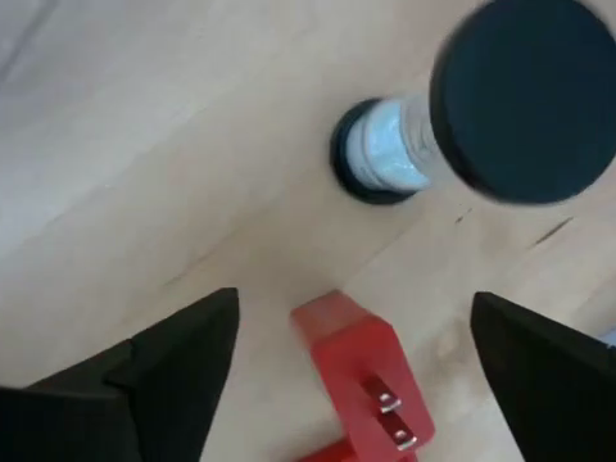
How far do you reckon the red plug block located at (365, 383) is from the spot at pixel (185, 333)? Roughly is fine. Use a full sentence.
In the real scene, the red plug block located at (365, 383) and the spot at pixel (185, 333) are separated by 70 mm, point to point.

delta depth the red plug block located at (365, 383) vs the spot at pixel (615, 381)? Roughly is fine. Use a full sentence.
Along the optical axis, the red plug block located at (365, 383) lies beyond the spot at pixel (615, 381) by 67 mm.

Say the depth of the spot at pixel (438, 347). Roughly is fine. Use a full sentence.
In camera coordinates, the spot at pixel (438, 347) has a depth of 196 mm.

Can you tell me which is farther away, the spot at pixel (73, 244) or the spot at pixel (474, 266)? Use a full sentence.
Checking the spot at pixel (73, 244) against the spot at pixel (474, 266), the farther from the camera turns out to be the spot at pixel (474, 266).

